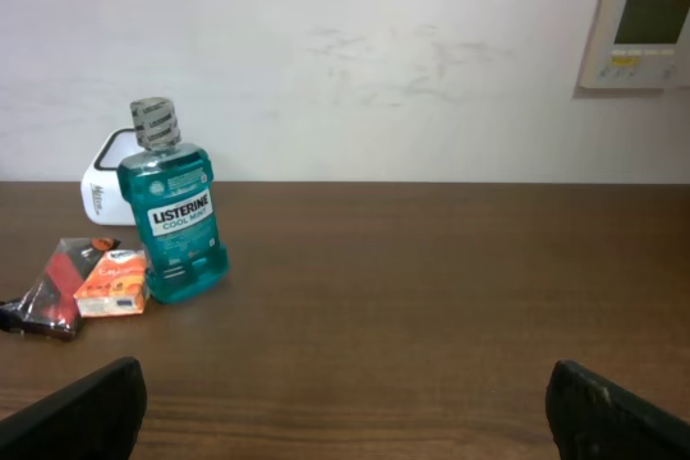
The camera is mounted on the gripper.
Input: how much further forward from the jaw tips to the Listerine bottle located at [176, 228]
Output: 0.248 m
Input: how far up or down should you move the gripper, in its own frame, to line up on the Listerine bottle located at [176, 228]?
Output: down by 0.075 m
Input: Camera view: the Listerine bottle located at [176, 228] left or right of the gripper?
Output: left
